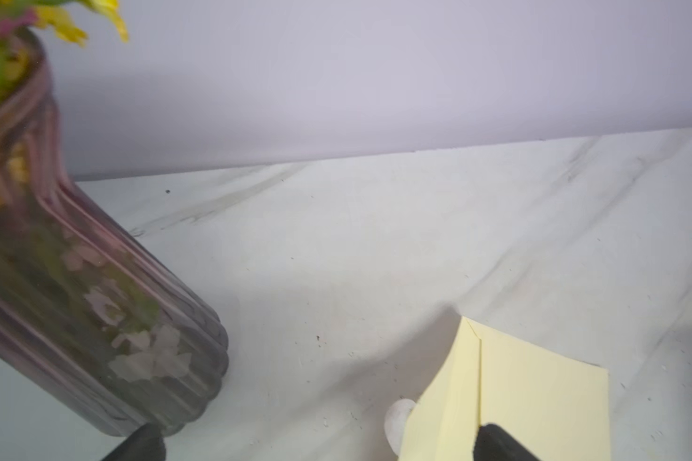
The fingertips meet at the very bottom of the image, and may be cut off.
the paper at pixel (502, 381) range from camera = 24 cm
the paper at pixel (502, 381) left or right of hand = right
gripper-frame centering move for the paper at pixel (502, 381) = 14 cm to the right, 10 cm down
